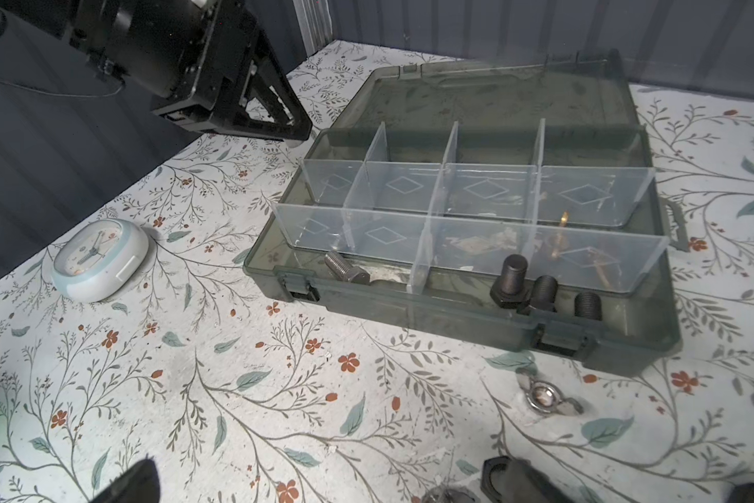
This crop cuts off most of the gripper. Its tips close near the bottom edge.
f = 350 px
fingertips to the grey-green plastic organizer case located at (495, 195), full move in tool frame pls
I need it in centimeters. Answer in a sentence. To bring the fingertips to the grey-green plastic organizer case, the gripper must move 13.3 centimeters to the right, 2.0 centimeters up and 22.9 centimeters forward.
